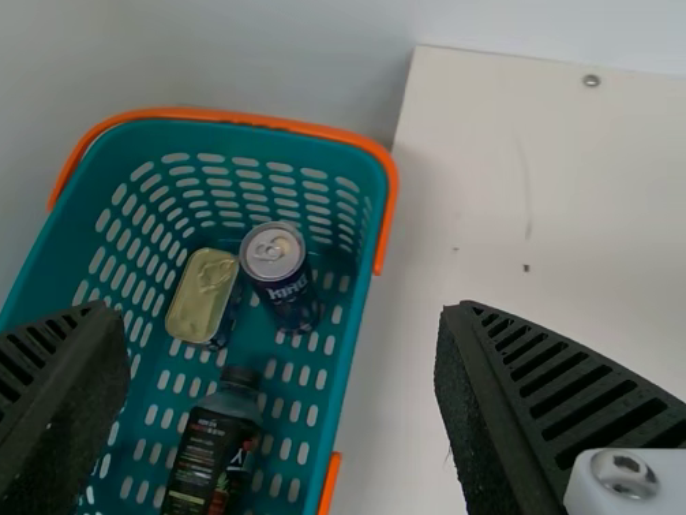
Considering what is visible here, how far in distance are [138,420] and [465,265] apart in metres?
0.362

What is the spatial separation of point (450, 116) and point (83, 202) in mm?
333

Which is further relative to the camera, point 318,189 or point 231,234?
point 231,234

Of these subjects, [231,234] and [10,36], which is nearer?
[10,36]

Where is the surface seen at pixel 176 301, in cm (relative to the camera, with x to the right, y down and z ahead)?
(-16.9, 4.4, 53.2)

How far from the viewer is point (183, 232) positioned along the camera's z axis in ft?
1.886

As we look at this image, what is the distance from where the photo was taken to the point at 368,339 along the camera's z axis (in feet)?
1.372

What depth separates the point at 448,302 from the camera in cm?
42.8

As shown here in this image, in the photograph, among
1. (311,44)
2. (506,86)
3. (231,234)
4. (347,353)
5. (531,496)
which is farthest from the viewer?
(231,234)

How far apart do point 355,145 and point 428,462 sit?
0.250m

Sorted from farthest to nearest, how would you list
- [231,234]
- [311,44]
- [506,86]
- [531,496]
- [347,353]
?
[231,234]
[311,44]
[506,86]
[347,353]
[531,496]

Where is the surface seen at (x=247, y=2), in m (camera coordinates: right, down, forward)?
(-0.096, -0.256, 0.533)

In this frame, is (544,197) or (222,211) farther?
(222,211)

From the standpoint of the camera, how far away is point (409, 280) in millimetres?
436

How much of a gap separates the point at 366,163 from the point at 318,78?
0.720 feet

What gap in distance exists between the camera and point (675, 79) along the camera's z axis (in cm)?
50.4

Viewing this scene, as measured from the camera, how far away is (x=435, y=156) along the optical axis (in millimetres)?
484

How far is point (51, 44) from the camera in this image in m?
0.479

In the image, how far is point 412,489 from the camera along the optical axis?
372 mm

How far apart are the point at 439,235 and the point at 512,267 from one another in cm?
6.3

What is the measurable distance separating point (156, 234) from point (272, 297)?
162 millimetres

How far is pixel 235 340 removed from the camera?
56.4 cm

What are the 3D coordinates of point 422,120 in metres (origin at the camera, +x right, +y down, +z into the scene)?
(0.073, -0.127, 0.501)
